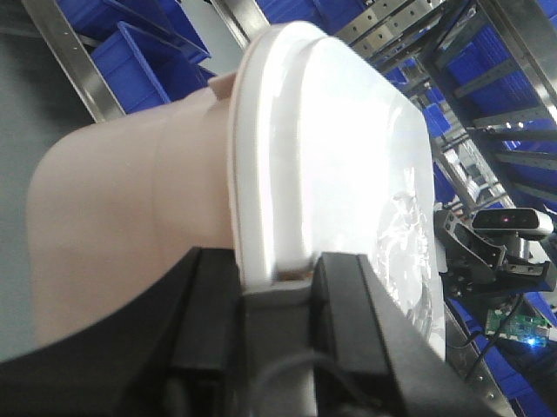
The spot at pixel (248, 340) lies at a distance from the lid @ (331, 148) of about 6.4 centimetres.
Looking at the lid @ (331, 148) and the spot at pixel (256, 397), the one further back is the lid @ (331, 148).
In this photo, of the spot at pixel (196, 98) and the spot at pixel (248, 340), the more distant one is the spot at pixel (196, 98).
